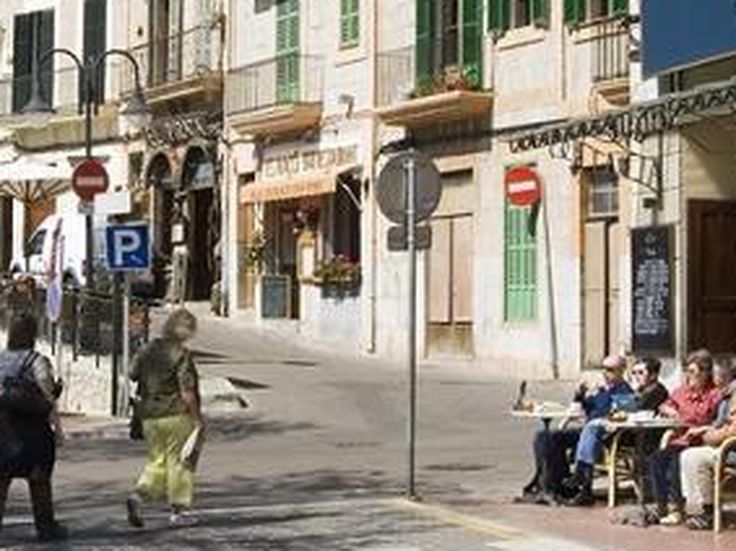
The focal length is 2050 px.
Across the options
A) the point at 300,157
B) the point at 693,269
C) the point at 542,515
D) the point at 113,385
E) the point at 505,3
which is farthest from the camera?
the point at 300,157

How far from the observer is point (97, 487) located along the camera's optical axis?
1794 cm

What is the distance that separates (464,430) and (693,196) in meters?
5.58

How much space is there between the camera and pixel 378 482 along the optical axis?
58.7 ft

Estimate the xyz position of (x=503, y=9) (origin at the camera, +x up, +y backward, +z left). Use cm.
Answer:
(412, -3153, -209)

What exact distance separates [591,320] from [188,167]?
50.1 feet

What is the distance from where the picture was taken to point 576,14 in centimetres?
2947

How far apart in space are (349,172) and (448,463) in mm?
16743

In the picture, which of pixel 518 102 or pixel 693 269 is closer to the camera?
pixel 693 269

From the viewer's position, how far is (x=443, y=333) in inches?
1318

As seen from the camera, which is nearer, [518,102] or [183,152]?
[518,102]

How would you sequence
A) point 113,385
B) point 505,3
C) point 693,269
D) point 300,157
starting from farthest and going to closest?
point 300,157, point 505,3, point 113,385, point 693,269

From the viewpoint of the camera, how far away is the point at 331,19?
37.0 metres

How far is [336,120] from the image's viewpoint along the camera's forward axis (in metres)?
36.5

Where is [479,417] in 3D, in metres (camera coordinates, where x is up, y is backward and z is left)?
(-1.70, -24.81, -1.34)

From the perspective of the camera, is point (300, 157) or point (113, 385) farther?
point (300, 157)

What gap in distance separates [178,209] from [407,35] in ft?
33.8

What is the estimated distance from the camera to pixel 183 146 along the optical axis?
4290 centimetres

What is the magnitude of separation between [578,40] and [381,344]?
737cm

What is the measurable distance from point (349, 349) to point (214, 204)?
329 inches

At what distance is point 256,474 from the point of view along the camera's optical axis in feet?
62.2

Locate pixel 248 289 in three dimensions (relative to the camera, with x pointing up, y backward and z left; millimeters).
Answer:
(-273, -39622, 2315)

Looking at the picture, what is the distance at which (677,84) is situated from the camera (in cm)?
1891
